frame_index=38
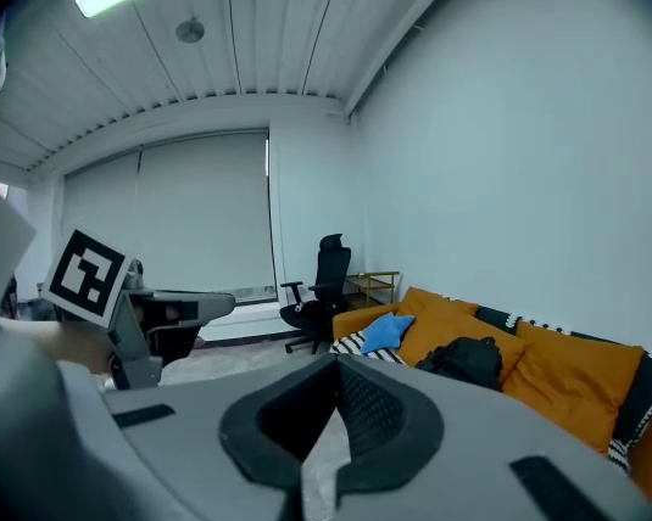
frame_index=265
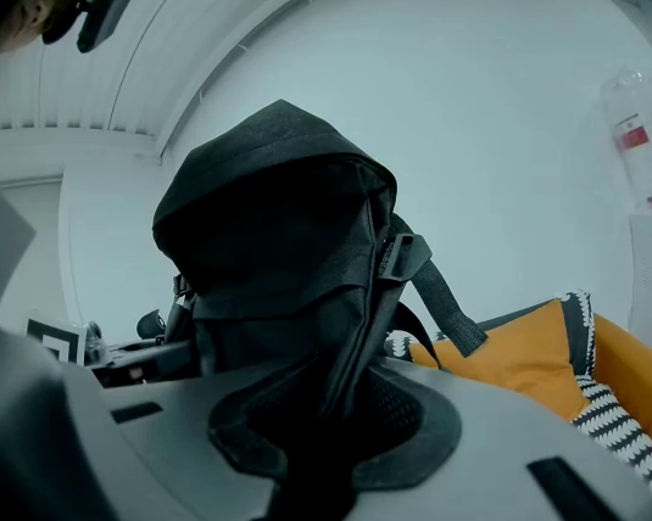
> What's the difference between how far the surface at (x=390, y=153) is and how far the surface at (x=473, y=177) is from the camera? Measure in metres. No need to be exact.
0.1m.
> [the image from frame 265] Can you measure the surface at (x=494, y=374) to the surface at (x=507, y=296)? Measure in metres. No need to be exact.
0.3m.
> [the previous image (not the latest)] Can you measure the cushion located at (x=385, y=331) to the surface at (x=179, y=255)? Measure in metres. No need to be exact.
2.3m.
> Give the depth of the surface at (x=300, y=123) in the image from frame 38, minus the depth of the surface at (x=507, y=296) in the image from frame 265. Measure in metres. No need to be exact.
1.4m.
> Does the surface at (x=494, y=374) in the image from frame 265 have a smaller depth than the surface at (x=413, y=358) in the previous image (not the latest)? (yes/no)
Yes.
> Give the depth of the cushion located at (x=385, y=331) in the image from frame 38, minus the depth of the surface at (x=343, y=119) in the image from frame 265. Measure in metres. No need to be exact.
0.3m.
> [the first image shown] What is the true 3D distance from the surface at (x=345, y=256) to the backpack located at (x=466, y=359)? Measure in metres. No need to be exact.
1.3m.
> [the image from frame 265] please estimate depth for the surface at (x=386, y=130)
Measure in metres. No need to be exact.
0.6m.
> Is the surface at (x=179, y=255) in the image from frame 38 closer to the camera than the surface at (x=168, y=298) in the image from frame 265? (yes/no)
No.
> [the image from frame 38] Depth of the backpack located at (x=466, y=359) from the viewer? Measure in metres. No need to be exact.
0.5m.
